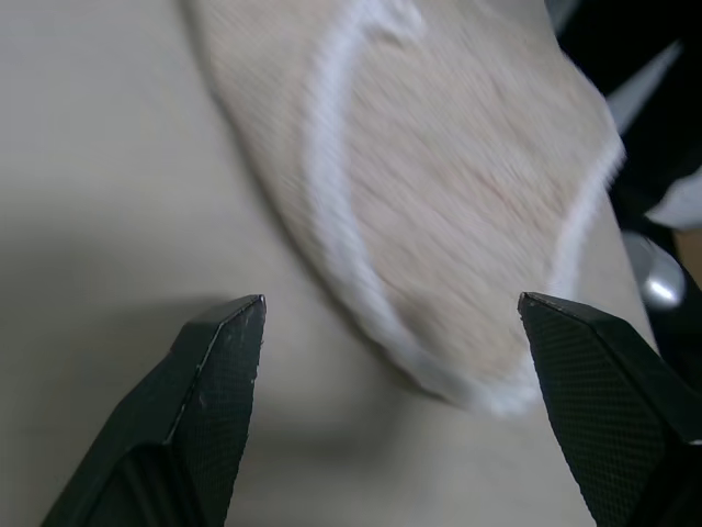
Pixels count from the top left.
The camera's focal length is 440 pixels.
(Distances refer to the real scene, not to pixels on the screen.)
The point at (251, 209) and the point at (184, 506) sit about 8.1 centimetres from each other.
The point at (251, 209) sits 12.4 centimetres from the camera.
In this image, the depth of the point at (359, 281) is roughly 11.9 centimetres.
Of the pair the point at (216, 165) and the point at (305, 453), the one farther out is the point at (216, 165).
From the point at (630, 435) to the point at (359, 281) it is 7.1 centimetres.
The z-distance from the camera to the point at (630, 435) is 6.4 centimetres.
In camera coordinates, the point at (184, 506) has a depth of 6.2 centimetres.
